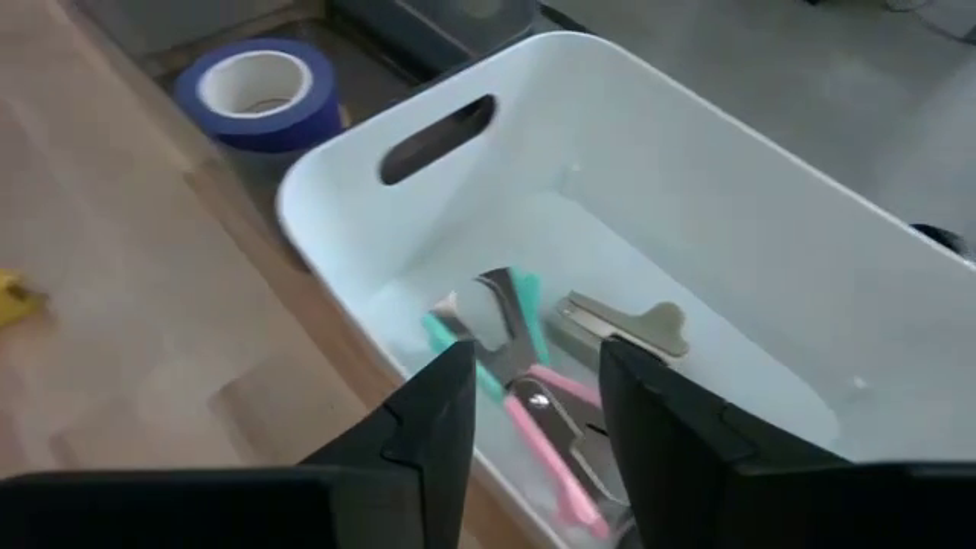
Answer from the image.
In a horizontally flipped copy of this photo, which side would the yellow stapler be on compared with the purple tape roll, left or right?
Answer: right
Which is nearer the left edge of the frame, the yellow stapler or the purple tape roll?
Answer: the yellow stapler
